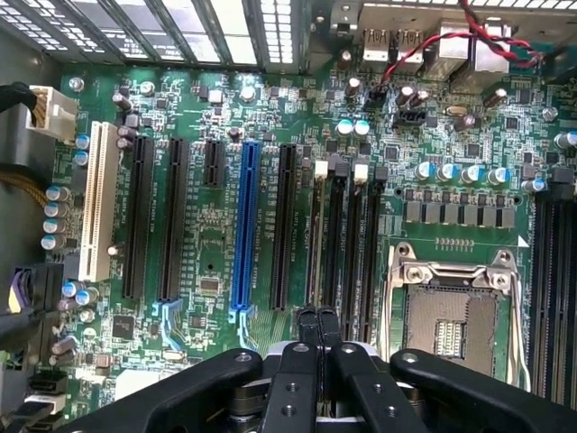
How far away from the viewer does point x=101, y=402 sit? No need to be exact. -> 20 cm
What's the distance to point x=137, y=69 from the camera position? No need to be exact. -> 20 cm
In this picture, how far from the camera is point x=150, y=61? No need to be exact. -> 20 cm
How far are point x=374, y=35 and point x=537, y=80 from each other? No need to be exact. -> 10 cm
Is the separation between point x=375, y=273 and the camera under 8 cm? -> No
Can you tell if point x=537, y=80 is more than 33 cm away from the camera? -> No
